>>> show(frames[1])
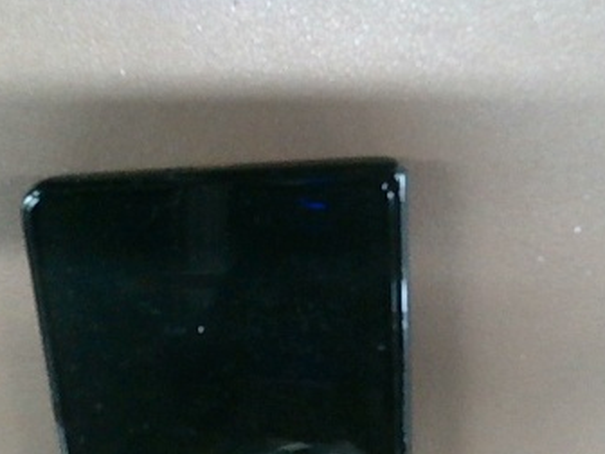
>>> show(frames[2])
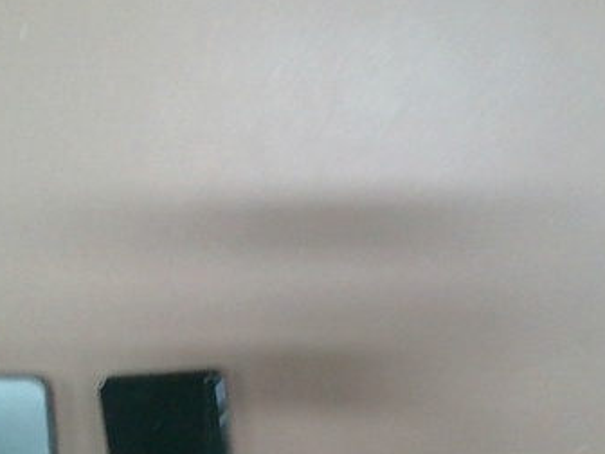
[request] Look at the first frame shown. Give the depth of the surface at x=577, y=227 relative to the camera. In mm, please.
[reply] 135
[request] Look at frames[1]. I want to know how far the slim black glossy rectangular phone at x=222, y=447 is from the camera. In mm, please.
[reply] 132
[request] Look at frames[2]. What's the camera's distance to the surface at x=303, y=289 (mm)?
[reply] 388
